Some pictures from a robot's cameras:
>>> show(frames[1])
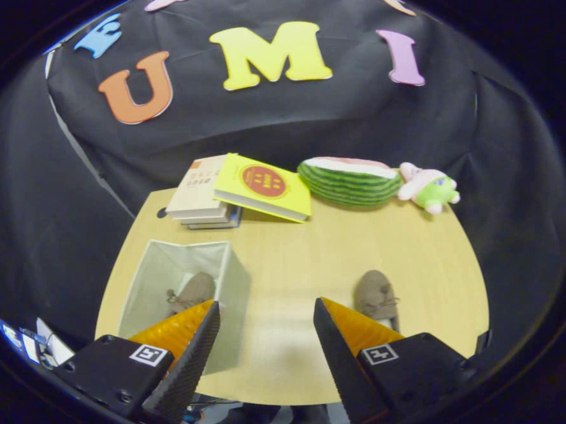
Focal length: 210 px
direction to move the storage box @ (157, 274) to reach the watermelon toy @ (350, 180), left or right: right
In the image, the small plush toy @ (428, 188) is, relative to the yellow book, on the right.
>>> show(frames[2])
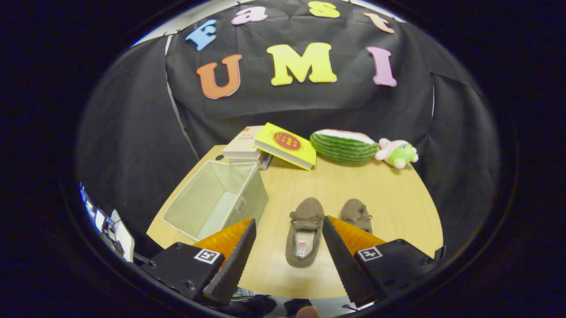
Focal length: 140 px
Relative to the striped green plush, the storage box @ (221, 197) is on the left in the image.
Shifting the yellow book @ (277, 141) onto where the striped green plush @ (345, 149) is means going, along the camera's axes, 10.3 inches right, 1.5 inches down and 2.1 inches back.
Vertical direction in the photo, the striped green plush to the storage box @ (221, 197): down.
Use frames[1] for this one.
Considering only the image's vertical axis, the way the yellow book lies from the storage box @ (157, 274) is up.
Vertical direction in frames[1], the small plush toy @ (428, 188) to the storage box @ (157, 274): down.
